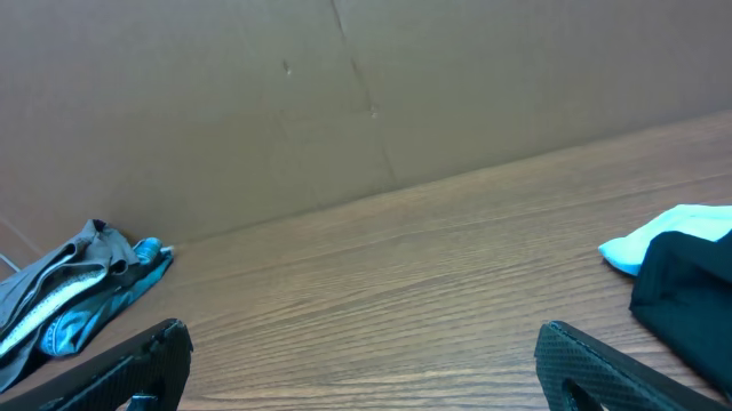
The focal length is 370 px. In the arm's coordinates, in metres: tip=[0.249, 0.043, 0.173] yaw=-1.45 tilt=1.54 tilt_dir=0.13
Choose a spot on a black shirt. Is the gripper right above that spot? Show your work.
Black shirt: pixel (692, 290)
Spot straight below the gripper: below the image
Offset right in the image ≈ 0.192 m
Offset up in the image ≈ 0.144 m
Image right, in the arm's axes = (cos(yaw), sin(yaw)) = (cos(-1.45), sin(-1.45)) = (0.121, -0.993)
Image up, in the arm's axes = (-sin(yaw), cos(yaw)) = (0.993, 0.121)
Move = offset right × image right + offset up × image up = 0.192 × (0.121, -0.993) + 0.144 × (0.993, 0.121) = (0.166, -0.173) m
Target = tip + move = (0.249, 0.043) + (0.166, -0.173) = (0.415, -0.130) m
Distance to move = √(0.166² + (-0.173)²) = 0.240 m
Lined up (within 0.02 m)? 0.240 ≥ 0.02, so no
